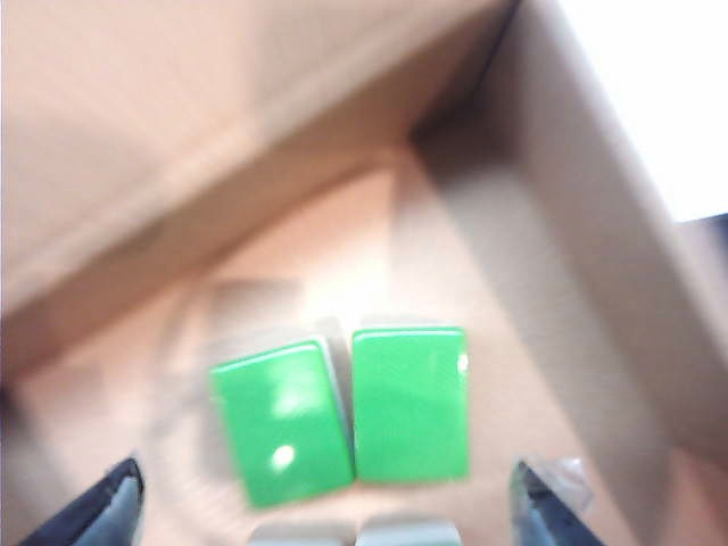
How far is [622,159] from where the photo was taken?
0.112m

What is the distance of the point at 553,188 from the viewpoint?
0.141m

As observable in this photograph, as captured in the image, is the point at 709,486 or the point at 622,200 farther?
the point at 709,486

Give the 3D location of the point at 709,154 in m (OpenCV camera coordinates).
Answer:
(0.097, -0.035, 0.150)

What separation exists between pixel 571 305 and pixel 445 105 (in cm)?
6.8

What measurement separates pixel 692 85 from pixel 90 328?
187 millimetres

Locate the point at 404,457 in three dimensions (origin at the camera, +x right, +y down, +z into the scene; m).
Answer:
(0.008, 0.047, 0.132)

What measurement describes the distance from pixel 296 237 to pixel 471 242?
0.169ft

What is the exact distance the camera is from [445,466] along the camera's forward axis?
0.133 m

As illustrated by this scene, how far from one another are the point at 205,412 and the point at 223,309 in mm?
32

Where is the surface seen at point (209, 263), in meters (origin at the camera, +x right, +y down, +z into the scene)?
(-0.049, -0.003, 0.153)

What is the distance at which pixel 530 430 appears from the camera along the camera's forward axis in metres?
0.155

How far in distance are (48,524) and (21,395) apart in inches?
3.92

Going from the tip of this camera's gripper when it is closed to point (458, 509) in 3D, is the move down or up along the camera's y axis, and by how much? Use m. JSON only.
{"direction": "down", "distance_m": 0.033}

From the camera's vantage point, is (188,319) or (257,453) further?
(188,319)

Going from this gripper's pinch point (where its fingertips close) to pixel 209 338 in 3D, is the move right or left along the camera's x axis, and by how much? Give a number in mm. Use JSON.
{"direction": "left", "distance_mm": 40}

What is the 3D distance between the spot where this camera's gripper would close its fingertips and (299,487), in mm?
43

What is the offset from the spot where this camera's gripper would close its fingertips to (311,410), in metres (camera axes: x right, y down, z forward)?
(-0.007, -0.003, 0.037)

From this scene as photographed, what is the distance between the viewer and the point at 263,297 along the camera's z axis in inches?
6.06

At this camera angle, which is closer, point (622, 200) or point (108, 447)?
point (622, 200)

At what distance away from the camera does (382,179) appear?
0.492 feet

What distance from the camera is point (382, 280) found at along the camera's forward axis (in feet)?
0.500

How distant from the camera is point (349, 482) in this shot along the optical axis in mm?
133

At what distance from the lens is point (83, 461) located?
0.159 m

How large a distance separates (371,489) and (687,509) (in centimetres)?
9.5
